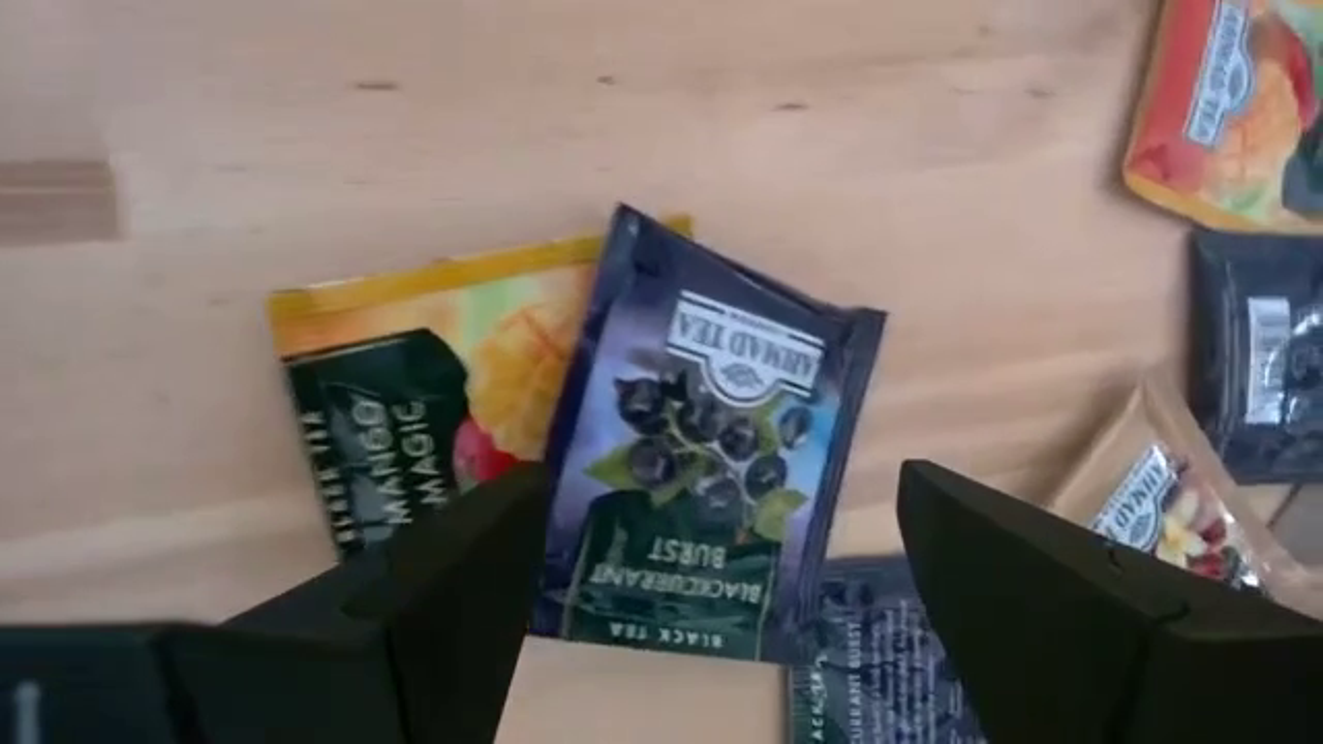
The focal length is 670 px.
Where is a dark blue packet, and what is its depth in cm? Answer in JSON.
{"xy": [718, 364], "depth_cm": 13.0}
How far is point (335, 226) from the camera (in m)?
0.12
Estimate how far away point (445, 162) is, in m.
0.12
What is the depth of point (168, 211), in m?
0.11
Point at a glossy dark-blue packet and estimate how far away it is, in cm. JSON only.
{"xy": [1255, 282], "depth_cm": 17.0}
